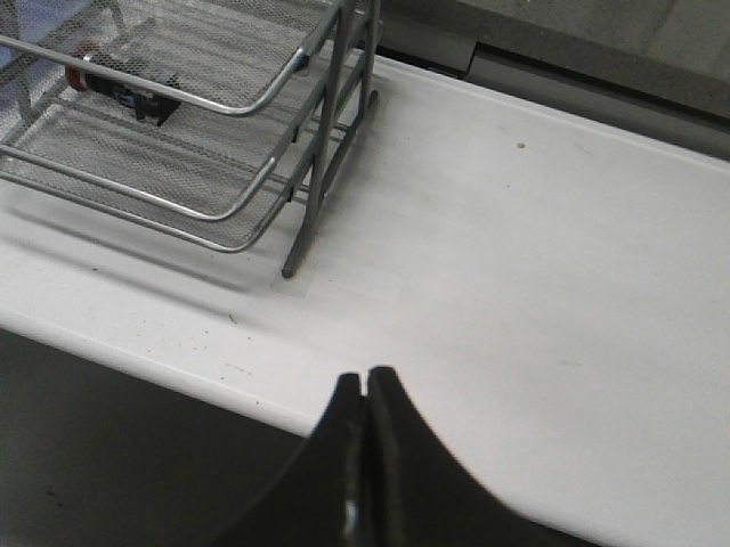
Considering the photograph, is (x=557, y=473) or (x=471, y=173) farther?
(x=471, y=173)

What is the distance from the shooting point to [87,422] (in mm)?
1046

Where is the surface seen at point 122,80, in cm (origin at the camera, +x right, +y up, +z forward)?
(-14.7, 11.1, 34.9)

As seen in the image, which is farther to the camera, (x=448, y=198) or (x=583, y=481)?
(x=448, y=198)

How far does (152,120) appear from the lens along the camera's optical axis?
1.380 ft

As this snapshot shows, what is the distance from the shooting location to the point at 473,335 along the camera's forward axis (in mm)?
466

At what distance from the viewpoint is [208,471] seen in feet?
3.340

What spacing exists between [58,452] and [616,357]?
3.159 ft

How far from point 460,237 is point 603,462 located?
22.3 centimetres

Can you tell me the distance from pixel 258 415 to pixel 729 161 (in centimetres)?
61.7

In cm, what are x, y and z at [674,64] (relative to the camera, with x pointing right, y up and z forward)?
(33.2, 20.8, 60.0)

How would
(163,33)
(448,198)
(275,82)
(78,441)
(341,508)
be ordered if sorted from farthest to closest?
(78,441) → (448,198) → (163,33) → (275,82) → (341,508)

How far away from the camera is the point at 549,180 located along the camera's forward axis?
0.601 metres

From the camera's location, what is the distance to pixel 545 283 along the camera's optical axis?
513mm

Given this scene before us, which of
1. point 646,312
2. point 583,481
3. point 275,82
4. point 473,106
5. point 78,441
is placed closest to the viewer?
point 275,82

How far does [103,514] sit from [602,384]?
2.868 ft

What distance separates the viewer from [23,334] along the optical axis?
1.367 ft

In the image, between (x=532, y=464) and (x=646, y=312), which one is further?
(x=646, y=312)

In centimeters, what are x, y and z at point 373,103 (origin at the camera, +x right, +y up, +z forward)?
(1.4, 17.8, 63.8)

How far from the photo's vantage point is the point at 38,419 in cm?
104.1

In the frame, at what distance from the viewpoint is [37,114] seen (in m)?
0.529

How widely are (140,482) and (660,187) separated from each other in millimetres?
935

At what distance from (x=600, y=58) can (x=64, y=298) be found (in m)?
0.576
